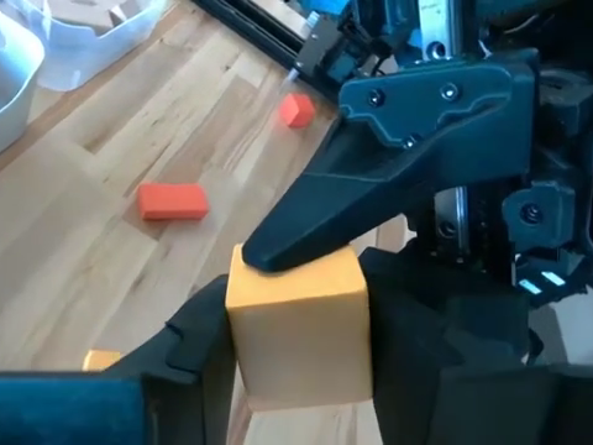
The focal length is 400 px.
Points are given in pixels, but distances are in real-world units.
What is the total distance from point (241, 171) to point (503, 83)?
343 millimetres

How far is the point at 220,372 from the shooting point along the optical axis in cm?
7.7

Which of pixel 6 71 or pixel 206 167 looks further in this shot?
pixel 206 167

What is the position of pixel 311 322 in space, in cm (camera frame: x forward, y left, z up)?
(8.6, -0.3, -2.1)

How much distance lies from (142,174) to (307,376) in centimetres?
31.9

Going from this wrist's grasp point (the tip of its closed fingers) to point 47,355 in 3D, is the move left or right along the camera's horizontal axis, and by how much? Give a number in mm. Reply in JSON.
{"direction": "left", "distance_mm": 165}

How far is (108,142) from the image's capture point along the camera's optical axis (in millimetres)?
360

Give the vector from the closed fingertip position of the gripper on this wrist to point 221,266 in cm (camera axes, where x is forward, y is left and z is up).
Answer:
(24.8, 6.9, -2.0)

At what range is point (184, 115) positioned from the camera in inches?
16.99

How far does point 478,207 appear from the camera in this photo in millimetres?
131

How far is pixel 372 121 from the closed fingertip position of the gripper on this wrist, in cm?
5.8

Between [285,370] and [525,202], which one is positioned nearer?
[285,370]

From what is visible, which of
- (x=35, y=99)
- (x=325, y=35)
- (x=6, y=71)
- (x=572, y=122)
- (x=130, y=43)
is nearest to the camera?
(x=572, y=122)

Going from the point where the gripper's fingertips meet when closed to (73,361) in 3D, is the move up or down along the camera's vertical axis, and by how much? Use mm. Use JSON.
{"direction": "down", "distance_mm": 74}

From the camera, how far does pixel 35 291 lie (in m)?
0.264

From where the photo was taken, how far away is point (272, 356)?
87 mm

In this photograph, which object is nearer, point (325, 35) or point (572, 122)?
point (572, 122)

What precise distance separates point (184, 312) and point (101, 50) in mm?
381

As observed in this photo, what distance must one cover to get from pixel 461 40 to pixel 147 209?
0.898 feet

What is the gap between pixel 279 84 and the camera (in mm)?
557

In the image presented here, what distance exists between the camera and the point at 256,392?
9.0cm

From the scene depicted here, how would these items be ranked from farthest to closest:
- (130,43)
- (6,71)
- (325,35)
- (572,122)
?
(325,35) → (130,43) → (6,71) → (572,122)

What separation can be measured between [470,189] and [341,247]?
55 millimetres

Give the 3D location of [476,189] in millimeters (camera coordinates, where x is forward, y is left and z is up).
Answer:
(131, -56, 10)

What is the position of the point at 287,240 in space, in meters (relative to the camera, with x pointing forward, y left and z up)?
(0.096, 0.002, -0.004)

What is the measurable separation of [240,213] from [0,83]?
9.19 inches

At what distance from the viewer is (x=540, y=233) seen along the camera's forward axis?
12.1cm
